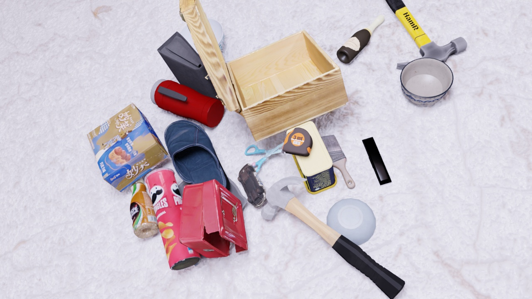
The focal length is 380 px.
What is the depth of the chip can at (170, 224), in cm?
87.0
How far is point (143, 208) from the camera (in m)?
0.913
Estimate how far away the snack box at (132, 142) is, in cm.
100.5
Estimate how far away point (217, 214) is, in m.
0.750
